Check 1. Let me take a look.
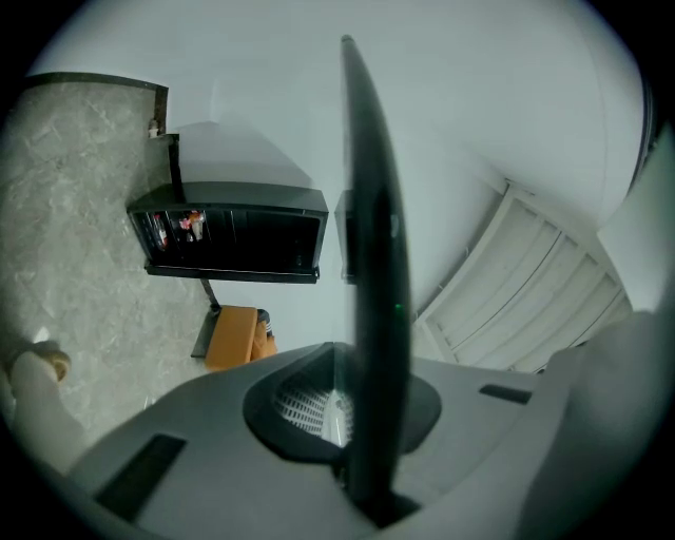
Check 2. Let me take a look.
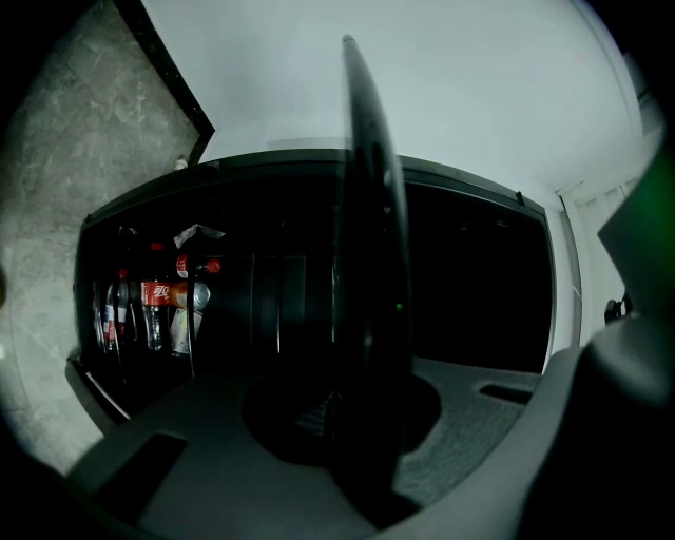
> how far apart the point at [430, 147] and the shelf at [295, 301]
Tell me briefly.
Just about 790 mm.
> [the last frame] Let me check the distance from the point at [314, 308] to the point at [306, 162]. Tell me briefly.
About 329 mm apart.
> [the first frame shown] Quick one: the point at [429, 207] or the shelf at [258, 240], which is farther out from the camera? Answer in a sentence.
That's the point at [429, 207].
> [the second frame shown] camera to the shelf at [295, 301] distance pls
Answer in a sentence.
Its depth is about 388 mm.
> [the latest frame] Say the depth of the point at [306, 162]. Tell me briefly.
Depth: 126 mm.
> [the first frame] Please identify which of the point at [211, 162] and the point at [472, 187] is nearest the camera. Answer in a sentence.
The point at [211, 162] is the nearer one.
